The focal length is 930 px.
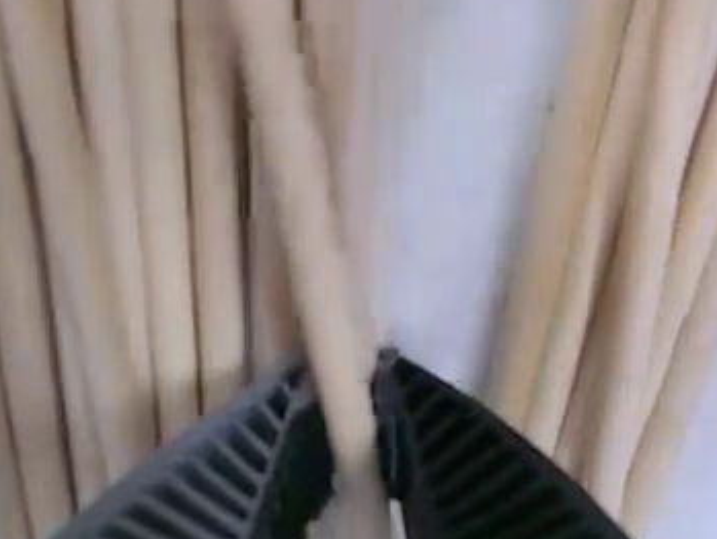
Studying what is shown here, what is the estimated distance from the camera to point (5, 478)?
16.6cm

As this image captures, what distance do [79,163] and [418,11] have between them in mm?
57

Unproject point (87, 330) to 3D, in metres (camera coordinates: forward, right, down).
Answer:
(0.154, -0.044, 0.010)

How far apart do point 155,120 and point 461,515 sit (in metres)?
0.073

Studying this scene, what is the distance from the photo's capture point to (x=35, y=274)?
152mm

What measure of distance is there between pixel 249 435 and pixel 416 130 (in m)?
0.053

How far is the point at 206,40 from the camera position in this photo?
0.449 ft

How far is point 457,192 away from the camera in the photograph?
0.148 metres

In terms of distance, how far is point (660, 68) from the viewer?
13.5 centimetres

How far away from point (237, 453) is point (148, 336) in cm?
2.8

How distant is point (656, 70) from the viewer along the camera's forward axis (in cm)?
13.6

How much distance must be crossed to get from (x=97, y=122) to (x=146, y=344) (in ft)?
0.131

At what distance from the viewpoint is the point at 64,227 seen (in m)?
0.146

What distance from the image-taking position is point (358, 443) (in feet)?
0.525

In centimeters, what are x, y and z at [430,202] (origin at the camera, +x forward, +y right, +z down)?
(14.9, 1.2, -1.1)

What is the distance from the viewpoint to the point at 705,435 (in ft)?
0.557

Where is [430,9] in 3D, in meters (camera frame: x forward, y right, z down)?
(0.136, 0.011, -0.038)

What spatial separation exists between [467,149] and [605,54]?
25 millimetres
